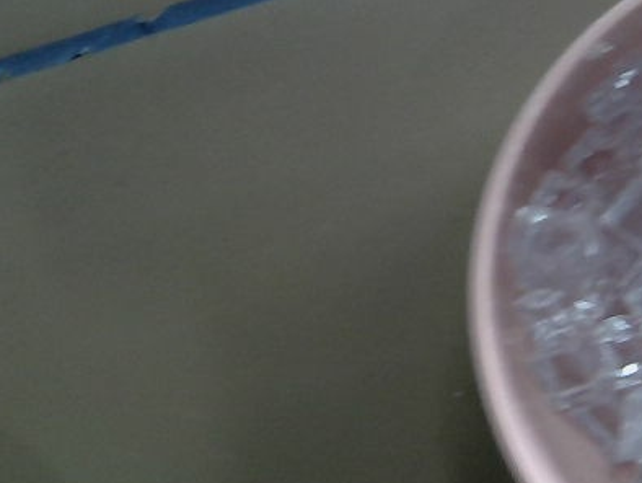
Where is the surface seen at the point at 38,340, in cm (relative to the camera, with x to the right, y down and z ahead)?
(-12.1, 4.2, 33.6)

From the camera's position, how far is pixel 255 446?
319 millimetres

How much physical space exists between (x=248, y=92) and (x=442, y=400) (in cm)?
15.1

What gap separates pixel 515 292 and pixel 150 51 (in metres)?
0.188

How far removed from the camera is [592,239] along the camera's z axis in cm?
23.5

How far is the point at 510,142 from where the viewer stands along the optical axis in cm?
19.8

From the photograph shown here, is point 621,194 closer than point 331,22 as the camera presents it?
Yes

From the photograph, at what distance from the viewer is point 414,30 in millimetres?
305

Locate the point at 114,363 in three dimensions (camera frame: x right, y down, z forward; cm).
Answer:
(-8.7, 5.2, 33.0)

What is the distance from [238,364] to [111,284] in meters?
0.065

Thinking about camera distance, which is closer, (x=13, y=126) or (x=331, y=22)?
(x=331, y=22)

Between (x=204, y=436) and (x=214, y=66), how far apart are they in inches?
6.13

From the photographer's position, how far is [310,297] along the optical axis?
1.030 feet

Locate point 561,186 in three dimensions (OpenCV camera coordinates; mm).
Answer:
(78, -18, 239)

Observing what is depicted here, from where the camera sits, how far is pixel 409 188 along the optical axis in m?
0.306

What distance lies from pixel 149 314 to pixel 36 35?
0.427ft

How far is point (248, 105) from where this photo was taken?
0.318 meters

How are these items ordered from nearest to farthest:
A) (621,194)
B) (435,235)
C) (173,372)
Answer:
(621,194)
(435,235)
(173,372)

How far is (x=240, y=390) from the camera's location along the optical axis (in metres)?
0.320

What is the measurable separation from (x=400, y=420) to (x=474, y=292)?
122 mm

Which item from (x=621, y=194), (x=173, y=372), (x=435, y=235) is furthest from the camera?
(x=173, y=372)

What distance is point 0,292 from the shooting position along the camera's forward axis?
33.9cm

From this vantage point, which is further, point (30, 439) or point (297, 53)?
point (30, 439)
